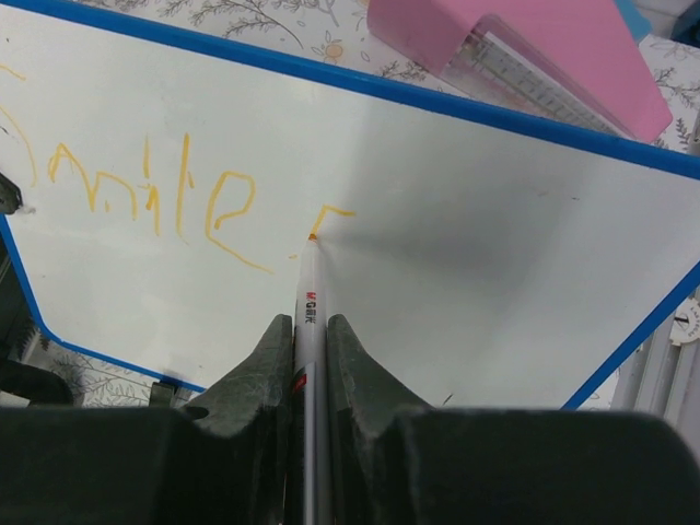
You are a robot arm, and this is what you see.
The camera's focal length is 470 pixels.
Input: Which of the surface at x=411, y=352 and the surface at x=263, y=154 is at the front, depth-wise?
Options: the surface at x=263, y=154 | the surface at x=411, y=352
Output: the surface at x=263, y=154
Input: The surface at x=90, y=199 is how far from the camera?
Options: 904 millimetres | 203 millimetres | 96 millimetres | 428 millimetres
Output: 203 millimetres
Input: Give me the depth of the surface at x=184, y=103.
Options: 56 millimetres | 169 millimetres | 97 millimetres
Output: 169 millimetres
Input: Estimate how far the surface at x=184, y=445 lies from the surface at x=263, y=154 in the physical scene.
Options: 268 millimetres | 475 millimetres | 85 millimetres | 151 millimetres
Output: 151 millimetres
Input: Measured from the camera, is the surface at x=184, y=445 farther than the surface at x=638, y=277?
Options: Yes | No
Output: No
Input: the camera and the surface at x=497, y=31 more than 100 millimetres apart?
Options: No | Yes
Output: Yes
